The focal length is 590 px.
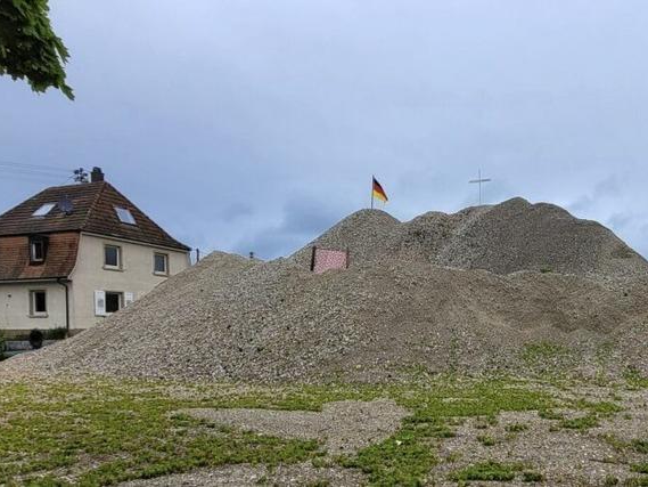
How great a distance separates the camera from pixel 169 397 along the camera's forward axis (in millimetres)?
10669

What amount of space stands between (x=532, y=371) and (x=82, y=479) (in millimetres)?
10016

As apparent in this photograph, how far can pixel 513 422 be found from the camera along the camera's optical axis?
7628 mm

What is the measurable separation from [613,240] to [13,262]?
2932 centimetres

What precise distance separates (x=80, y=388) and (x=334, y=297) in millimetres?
6633

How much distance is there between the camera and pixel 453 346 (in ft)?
44.9

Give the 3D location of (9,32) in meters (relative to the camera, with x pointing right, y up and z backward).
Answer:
(-2.51, 1.69, -4.79)

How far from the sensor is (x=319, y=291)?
55.0ft

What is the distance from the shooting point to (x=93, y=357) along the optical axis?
54.4 ft

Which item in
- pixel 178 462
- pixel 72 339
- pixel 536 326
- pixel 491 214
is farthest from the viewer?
pixel 491 214

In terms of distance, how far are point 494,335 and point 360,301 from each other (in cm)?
347

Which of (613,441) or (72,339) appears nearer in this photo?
(613,441)

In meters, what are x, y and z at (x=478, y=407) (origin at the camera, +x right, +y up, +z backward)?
(2.30, -2.43, -8.67)

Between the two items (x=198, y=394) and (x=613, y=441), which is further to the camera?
(x=198, y=394)

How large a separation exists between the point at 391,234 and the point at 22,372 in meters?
18.6

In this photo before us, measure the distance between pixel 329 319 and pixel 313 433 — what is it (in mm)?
7586

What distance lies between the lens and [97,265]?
3114 cm

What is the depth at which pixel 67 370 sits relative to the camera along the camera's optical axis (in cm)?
1581

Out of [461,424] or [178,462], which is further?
[461,424]

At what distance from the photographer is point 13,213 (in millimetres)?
34045

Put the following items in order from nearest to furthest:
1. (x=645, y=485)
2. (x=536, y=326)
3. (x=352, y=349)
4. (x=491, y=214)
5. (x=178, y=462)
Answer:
(x=645, y=485) → (x=178, y=462) → (x=352, y=349) → (x=536, y=326) → (x=491, y=214)

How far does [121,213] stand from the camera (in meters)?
34.2

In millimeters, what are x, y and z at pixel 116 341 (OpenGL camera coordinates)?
(-6145, -2907, -17665)
